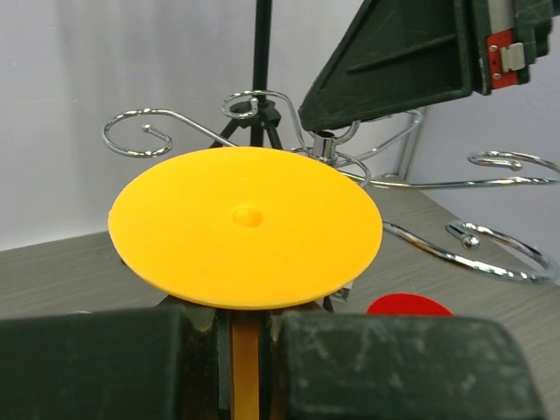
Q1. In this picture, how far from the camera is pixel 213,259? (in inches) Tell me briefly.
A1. The depth of pixel 213,259 is 3.5 inches.

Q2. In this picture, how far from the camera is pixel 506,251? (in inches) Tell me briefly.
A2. The depth of pixel 506,251 is 28.4 inches.

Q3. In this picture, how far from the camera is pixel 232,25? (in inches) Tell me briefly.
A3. The depth of pixel 232,25 is 24.1 inches.

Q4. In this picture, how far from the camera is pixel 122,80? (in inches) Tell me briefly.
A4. The depth of pixel 122,80 is 22.7 inches.

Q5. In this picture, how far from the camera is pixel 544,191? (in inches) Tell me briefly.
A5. The depth of pixel 544,191 is 26.9 inches.

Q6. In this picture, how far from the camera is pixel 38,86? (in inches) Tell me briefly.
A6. The depth of pixel 38,86 is 20.8 inches.

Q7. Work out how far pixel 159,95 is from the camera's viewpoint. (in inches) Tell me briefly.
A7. The range from the camera to pixel 159,95 is 24.2 inches.

